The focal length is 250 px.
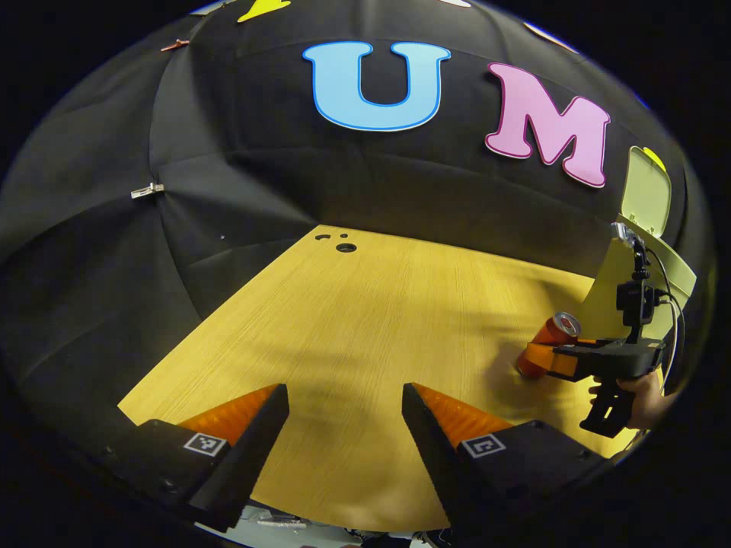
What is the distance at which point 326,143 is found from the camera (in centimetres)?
51.0

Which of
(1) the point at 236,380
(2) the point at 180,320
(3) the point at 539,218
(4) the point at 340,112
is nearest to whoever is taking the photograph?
(1) the point at 236,380

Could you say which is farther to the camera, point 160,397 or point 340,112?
point 340,112

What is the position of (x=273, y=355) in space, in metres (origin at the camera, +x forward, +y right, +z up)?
(0.325, -0.135, -0.137)

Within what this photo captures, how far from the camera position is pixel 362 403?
0.880 ft

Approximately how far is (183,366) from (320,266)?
14.75 inches

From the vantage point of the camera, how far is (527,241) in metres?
0.575

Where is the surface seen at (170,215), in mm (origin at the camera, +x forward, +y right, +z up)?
(489, -522, 187)

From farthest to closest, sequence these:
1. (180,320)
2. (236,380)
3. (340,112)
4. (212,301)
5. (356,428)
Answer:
1. (212,301)
2. (180,320)
3. (340,112)
4. (236,380)
5. (356,428)

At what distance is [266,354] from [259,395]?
0.225 metres

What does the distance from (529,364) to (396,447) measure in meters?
0.242

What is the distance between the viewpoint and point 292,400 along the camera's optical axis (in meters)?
0.262

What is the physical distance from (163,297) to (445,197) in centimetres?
83.3

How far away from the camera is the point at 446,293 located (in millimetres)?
490

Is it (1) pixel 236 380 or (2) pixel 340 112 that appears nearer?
(1) pixel 236 380

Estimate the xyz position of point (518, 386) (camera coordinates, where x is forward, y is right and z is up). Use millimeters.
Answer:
(286, 241, -193)

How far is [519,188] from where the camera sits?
1.569 ft

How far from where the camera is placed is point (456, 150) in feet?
1.519

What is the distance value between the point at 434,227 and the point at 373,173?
0.227 meters

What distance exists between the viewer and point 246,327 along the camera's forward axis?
0.367m

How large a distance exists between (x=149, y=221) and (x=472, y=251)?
91.3 centimetres

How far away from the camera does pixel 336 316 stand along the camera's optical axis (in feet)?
1.349
